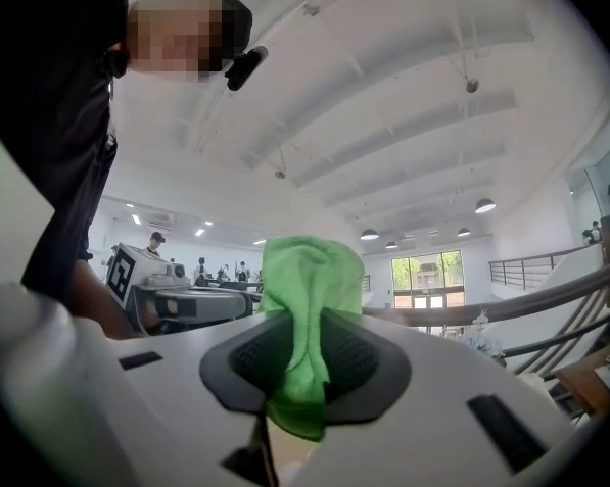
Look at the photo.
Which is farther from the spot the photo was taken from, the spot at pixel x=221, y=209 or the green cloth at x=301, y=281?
Between the spot at pixel x=221, y=209 and the green cloth at x=301, y=281, the object deeper in the scene is the spot at pixel x=221, y=209.
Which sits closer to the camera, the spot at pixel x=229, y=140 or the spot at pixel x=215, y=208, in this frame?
Of the spot at pixel x=229, y=140 and the spot at pixel x=215, y=208, the camera is closer to the spot at pixel x=229, y=140.
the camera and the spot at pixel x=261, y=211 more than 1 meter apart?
Yep.
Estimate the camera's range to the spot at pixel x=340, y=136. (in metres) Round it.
The range from the camera to the spot at pixel x=340, y=136 is 2.5 meters.
